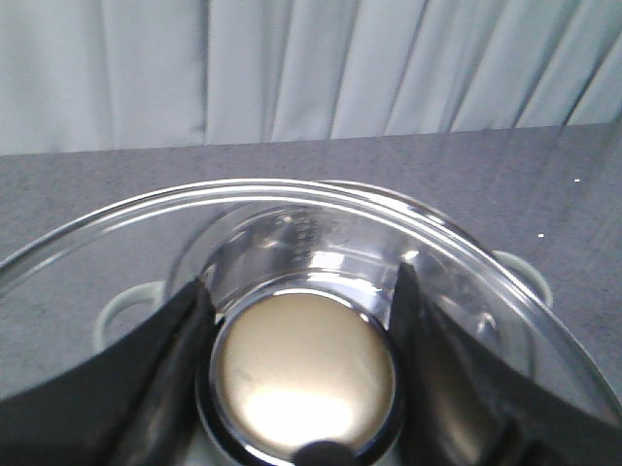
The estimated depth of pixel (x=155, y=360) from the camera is 8.2 cm.
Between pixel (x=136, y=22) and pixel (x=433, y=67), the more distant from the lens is pixel (x=433, y=67).
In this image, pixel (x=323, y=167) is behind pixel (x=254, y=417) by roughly 58.5 cm.
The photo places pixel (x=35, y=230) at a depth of 50.4 cm.
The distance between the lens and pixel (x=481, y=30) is 70.1 cm.
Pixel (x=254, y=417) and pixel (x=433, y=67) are 70.7 cm apart.
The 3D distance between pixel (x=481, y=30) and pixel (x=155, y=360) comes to 73.6 cm.
